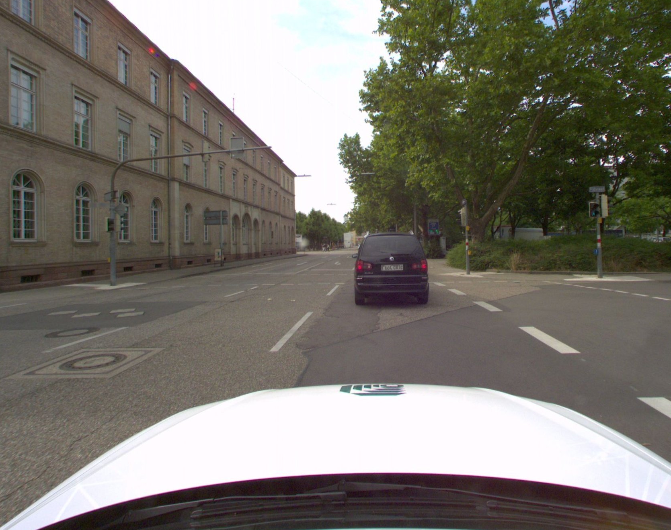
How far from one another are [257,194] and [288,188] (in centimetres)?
1936

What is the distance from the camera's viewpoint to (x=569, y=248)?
647 inches

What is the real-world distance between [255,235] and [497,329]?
1626 inches

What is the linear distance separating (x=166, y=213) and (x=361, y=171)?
776 inches

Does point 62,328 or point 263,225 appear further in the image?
point 263,225

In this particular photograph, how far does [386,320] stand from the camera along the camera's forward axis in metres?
7.48

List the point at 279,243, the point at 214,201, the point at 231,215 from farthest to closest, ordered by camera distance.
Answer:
1. the point at 279,243
2. the point at 231,215
3. the point at 214,201

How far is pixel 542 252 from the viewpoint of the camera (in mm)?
16858

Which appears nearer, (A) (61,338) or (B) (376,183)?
(A) (61,338)

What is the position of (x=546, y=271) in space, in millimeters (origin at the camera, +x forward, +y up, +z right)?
(16347, -258, 9225)

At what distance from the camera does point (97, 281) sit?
19.6 m

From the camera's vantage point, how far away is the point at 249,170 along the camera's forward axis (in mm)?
42167

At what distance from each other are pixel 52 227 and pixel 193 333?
14.0 metres

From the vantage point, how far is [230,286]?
50.0ft

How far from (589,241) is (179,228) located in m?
24.5

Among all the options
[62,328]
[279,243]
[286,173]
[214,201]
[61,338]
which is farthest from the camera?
[286,173]

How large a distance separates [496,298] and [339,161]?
31513mm

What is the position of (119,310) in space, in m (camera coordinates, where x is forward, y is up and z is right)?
(9.94, -1.05, -5.12)

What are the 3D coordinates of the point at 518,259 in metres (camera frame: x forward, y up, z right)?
(17.27, 0.24, 8.45)

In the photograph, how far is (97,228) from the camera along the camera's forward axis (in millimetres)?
19778

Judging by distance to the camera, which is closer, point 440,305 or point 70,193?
point 440,305

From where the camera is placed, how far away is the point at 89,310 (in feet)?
34.0

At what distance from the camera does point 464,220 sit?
18.2m
